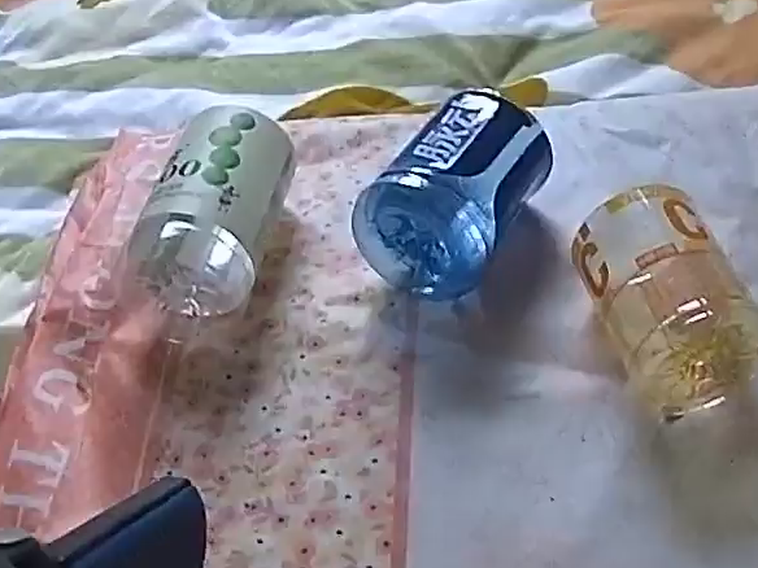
**Question:** To swap the green-dotted cup at (213, 210) and the blue cup at (453, 197), which way should someone at the camera slide the blue cup at (453, 197), left or right?
A) right
B) left
**Answer:** B

**Question:** For someone standing behind the camera and facing the same way, is the yellow cup at (674, 304) to their left or right of the green-dotted cup at (213, 210)?
A) left
B) right
**Answer:** B

**Question:** Rotate the picture 90 degrees clockwise: which edge, bottom or top, is the yellow cup at (674, 304) now closer to?
A) bottom
B) top
**Answer:** A

**Question:** Turn the image a quarter turn counterclockwise. Which of the blue cup at (453, 197) or the yellow cup at (674, 304) would then be further right?
A) the yellow cup
B) the blue cup
**Answer:** A

